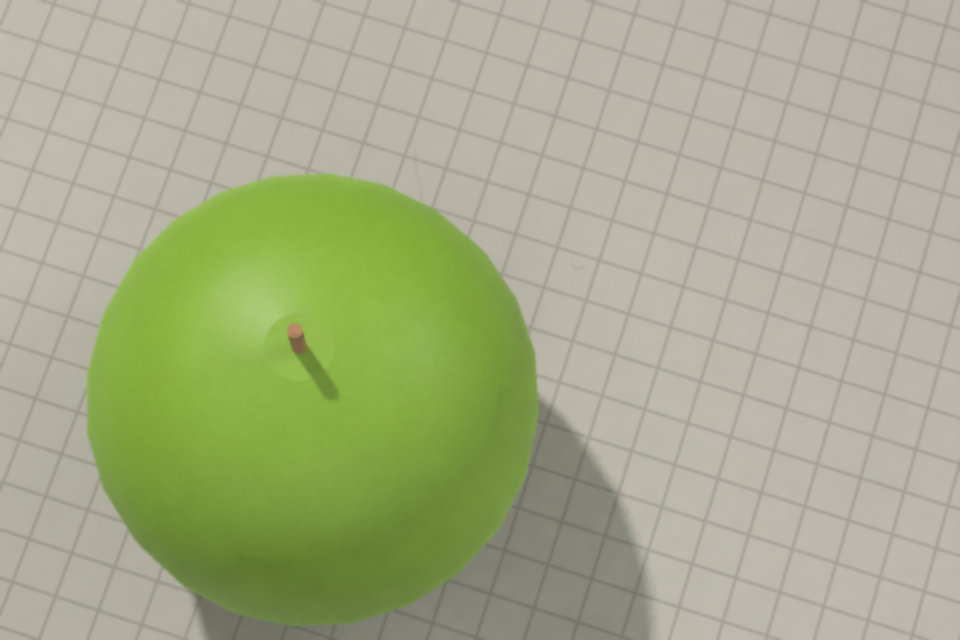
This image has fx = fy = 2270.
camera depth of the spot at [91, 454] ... 17.3 in
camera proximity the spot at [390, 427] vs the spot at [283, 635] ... The spot at [390, 427]
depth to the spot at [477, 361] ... 14.9 in
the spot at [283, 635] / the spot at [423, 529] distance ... 2.6 in
